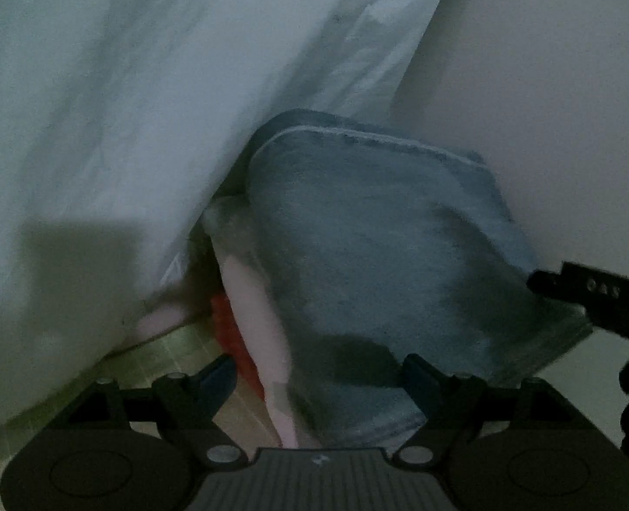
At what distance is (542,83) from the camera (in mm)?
267

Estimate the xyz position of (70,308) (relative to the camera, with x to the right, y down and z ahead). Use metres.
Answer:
(-0.198, 0.039, 0.209)

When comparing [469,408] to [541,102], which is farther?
[541,102]

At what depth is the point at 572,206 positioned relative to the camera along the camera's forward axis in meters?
0.277

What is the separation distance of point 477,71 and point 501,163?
122mm

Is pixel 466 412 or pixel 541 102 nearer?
pixel 466 412

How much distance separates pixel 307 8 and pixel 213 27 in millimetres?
71

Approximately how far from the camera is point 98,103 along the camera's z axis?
13.5 centimetres

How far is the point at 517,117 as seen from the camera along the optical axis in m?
0.304

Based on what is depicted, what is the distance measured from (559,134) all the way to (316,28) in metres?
0.280

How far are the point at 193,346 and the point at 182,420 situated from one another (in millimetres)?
341

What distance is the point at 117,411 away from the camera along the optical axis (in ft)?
0.229

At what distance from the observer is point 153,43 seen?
133 mm

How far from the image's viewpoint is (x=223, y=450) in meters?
0.058

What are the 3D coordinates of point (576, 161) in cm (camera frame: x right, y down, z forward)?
(28.5, -11.0, 26.1)

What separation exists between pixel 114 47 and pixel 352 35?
18.3 centimetres

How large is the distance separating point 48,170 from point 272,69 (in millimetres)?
158

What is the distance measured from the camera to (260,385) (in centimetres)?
31.2

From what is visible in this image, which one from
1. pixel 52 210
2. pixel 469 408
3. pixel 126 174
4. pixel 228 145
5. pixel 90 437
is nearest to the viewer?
pixel 90 437

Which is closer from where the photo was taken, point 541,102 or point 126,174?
point 126,174

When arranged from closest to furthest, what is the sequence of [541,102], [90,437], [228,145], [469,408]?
[90,437], [469,408], [228,145], [541,102]

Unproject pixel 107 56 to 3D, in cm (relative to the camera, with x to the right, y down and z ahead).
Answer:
(-10.5, -10.5, 12.0)

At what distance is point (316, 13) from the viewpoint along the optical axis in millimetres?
186
